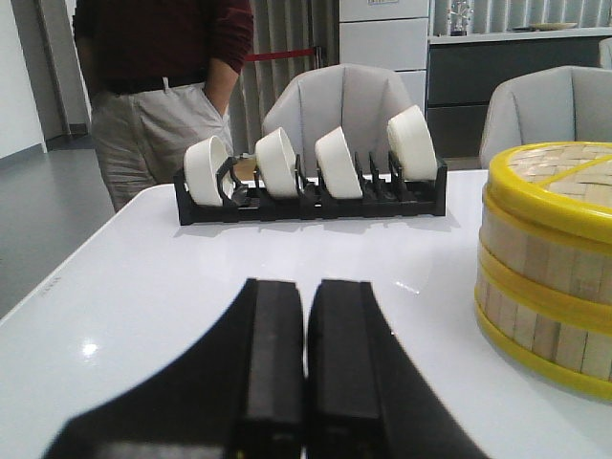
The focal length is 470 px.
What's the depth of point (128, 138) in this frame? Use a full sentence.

The depth of point (128, 138) is 1337 millimeters.

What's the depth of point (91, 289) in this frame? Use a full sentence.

The depth of point (91, 289) is 542 millimeters.

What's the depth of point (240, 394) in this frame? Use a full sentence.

The depth of point (240, 394) is 74 millimeters.

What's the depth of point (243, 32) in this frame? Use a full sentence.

The depth of point (243, 32) is 1282 millimeters.

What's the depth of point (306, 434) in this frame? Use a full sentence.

The depth of point (306, 434) is 78 millimeters.

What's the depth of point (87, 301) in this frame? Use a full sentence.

The depth of point (87, 301) is 517 millimeters.

